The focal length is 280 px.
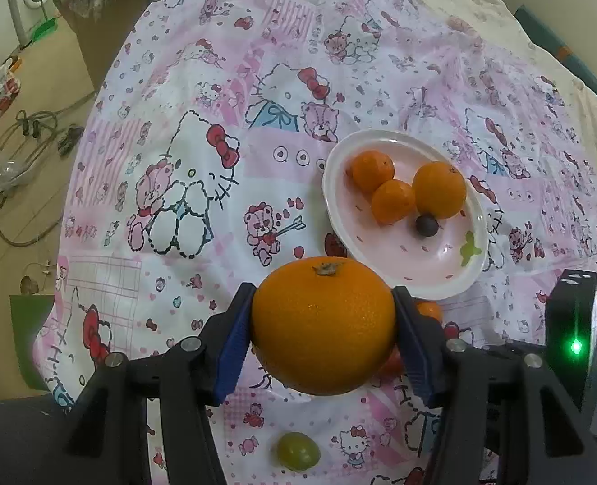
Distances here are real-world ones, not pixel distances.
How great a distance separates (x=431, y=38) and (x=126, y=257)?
0.590m

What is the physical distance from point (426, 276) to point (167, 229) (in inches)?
9.16

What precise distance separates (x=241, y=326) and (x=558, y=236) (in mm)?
478

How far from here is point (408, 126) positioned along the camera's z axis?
32.0 centimetres

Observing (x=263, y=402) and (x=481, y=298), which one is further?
(x=481, y=298)

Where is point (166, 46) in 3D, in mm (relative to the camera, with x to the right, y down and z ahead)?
(-182, -251, 268)

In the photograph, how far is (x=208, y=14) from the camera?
287mm

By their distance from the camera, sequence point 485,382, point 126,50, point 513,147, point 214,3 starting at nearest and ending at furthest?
point 485,382
point 126,50
point 214,3
point 513,147

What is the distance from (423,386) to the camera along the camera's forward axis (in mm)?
68

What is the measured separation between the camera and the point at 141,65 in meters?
0.255

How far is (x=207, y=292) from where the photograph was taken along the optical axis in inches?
7.81

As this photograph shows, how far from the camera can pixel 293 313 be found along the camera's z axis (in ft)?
0.306

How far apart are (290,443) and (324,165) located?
0.807ft

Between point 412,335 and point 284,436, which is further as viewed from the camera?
point 284,436

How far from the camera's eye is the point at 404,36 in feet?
1.243

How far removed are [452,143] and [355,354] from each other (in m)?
0.351

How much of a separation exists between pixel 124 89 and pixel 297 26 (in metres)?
0.286

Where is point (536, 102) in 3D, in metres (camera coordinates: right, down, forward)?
(0.617, -0.356, 0.451)

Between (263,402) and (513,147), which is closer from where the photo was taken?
(263,402)

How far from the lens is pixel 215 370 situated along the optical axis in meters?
0.072

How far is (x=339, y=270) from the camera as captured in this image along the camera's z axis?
10.4cm

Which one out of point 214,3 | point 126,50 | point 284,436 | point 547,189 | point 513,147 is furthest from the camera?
point 513,147

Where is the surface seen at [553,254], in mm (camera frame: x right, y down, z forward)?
(385, 30, 289)
